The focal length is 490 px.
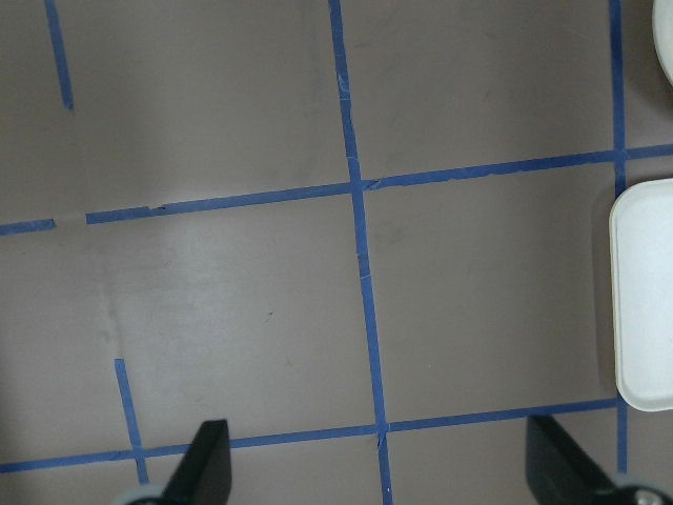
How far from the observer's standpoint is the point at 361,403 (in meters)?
0.48

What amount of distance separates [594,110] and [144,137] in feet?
1.31

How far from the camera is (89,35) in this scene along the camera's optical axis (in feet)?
1.38

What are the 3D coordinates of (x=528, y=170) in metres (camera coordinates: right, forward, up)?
(0.170, 0.439, 0.073)

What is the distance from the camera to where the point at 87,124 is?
434 millimetres

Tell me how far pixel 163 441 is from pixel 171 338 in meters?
0.11

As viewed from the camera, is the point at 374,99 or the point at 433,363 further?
the point at 433,363

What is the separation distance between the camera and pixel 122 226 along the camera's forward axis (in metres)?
0.45

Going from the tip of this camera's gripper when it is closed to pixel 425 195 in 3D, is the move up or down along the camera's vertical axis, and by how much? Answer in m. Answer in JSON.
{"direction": "up", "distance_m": 0.110}

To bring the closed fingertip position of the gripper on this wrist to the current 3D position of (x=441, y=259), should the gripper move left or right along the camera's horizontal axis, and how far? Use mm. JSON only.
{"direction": "right", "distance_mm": 83}

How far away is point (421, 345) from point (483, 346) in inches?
2.34

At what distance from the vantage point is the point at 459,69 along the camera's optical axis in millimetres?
424

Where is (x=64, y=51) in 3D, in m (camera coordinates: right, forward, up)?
(-0.238, 0.423, 0.175)

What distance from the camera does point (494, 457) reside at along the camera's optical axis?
489mm

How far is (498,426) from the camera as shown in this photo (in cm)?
48.3

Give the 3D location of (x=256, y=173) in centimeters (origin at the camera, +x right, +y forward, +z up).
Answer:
(-7.4, 44.1, 7.2)

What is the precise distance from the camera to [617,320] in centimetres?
46.1

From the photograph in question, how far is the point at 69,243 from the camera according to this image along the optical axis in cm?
45.3

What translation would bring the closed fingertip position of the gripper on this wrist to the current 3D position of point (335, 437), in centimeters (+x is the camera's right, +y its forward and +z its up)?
(-1.4, 32.6, -12.6)

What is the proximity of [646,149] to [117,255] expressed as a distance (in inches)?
19.29

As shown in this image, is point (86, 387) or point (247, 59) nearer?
point (247, 59)

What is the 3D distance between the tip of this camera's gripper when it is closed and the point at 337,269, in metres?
0.30

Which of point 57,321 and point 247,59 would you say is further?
point 57,321

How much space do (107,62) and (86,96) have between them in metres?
0.04

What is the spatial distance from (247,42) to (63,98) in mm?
170
